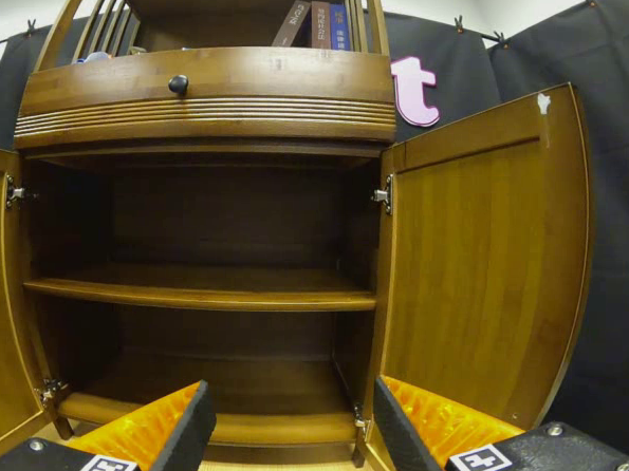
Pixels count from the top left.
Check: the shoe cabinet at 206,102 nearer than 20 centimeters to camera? no
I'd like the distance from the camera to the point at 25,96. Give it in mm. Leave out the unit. 332
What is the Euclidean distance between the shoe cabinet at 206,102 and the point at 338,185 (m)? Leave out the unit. 0.470
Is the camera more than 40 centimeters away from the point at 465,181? no
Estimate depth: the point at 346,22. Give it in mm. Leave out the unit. 630
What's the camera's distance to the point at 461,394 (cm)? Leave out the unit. 26.8
